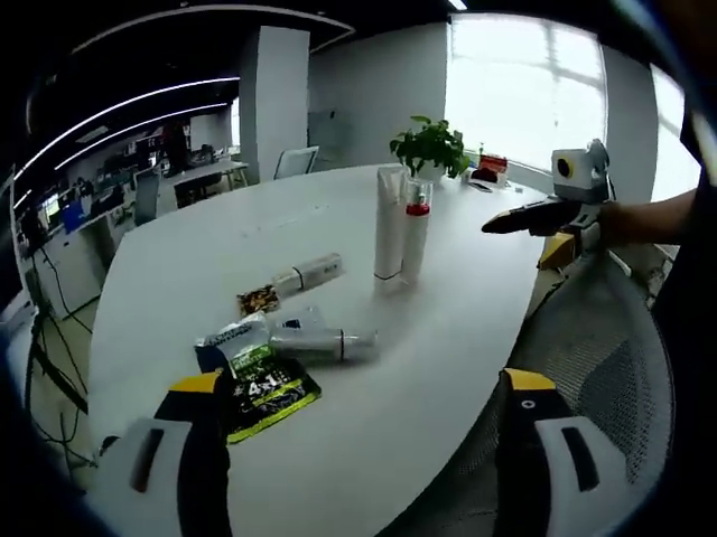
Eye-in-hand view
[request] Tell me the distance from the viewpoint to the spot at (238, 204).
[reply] 0.783 metres.
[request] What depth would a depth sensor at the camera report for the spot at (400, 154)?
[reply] 1.106 metres.
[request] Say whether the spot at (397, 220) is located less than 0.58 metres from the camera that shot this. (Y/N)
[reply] Y.
